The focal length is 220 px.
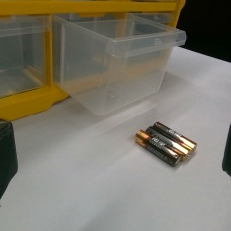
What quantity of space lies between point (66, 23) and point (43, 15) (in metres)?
0.027

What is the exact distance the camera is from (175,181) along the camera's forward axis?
200mm

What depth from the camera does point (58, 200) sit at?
0.533 ft

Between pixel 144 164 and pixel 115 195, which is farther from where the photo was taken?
pixel 144 164

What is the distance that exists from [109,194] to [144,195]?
0.099ft

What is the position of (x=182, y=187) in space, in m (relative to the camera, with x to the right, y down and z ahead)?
(0.059, 0.064, 0.196)

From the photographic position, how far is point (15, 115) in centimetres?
23.1

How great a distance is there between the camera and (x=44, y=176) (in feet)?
0.584

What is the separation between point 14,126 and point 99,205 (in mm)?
127

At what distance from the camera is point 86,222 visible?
15.3cm

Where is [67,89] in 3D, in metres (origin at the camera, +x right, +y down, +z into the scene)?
(-0.056, -0.031, 0.247)

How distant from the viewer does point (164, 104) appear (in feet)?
1.045

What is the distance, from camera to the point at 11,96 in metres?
0.231

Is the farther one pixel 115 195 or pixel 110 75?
pixel 110 75

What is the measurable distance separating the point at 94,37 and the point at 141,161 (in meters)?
0.123

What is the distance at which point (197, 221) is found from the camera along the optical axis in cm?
17.1

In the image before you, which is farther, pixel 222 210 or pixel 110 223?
pixel 222 210

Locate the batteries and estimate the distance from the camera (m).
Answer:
(165, 144), 0.226 m
